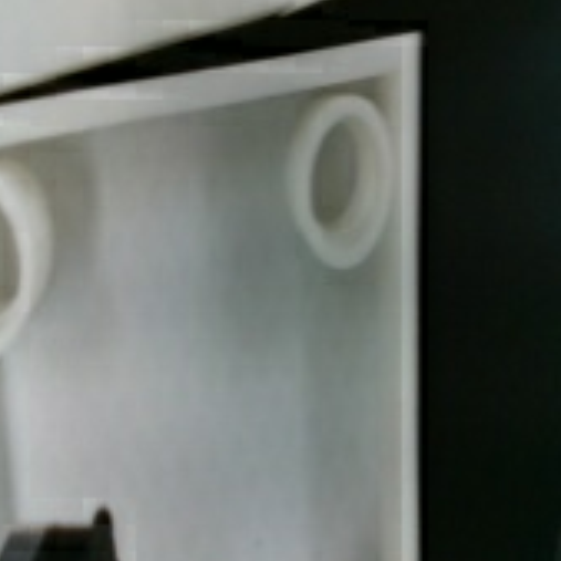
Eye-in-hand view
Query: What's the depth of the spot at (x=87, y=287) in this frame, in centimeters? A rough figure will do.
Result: Approx. 19 cm.
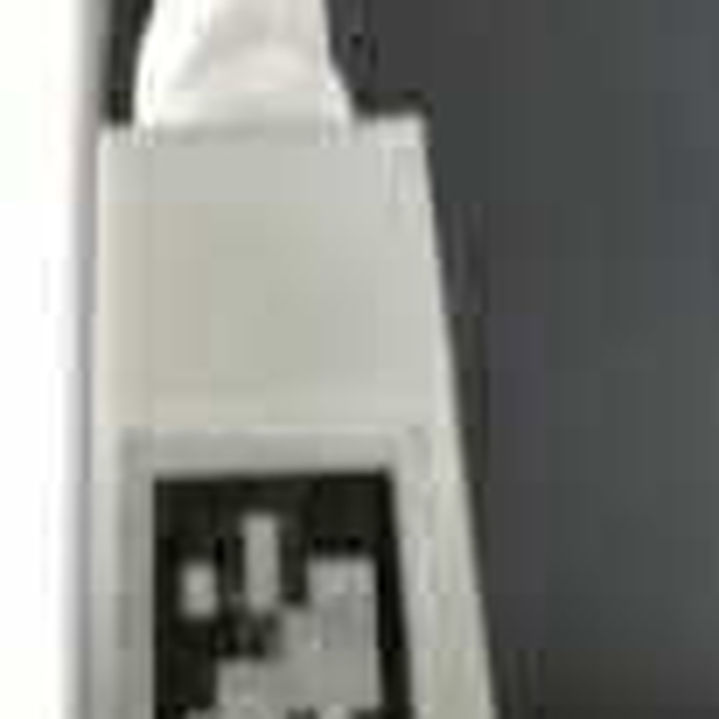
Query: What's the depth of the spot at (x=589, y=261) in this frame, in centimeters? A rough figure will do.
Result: Approx. 23 cm.
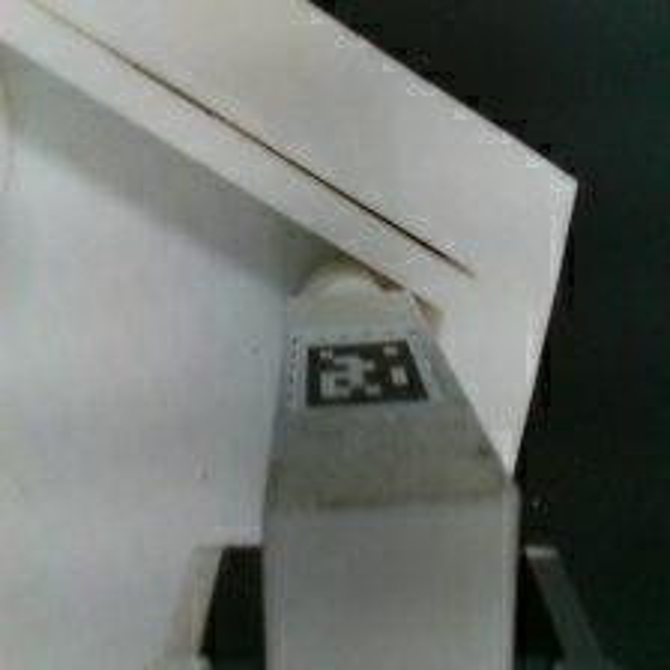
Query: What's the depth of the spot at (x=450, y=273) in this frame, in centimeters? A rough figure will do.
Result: Approx. 12 cm.
